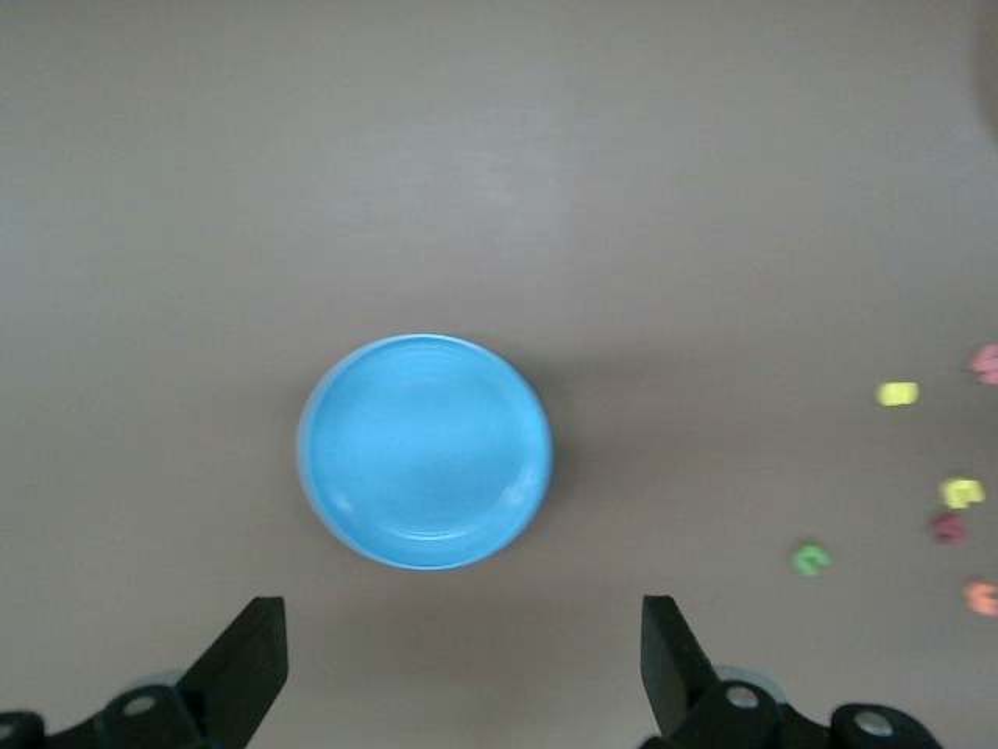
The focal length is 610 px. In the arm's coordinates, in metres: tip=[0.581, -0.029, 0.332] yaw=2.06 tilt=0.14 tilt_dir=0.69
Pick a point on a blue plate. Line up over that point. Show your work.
Blue plate: at (424, 436)
Where the gripper would land: (479, 369)
Error right in the picture ≈ -0.047 m
Error up in the picture ≈ -0.056 m
Picture right, in the arm's axes = (cos(yaw), sin(yaw)) = (cos(2.06), sin(2.06)) = (-0.470, 0.883)
Picture up, in the arm's axes = (-sin(yaw), cos(yaw)) = (-0.883, -0.470)
Move = error right × picture right + error up × picture up = -0.047 × (-0.470, 0.883) + (-0.056) × (-0.883, -0.470) = (0.072, -0.015) m
New position = tip + move = (0.581, -0.029) + (0.072, -0.015) = (0.653, -0.044) m
Length of the move = √(0.072² + (-0.015)²) = 0.074 m
Lined up before moving (within 0.02 m)? 0.074 ≥ 0.02, so no
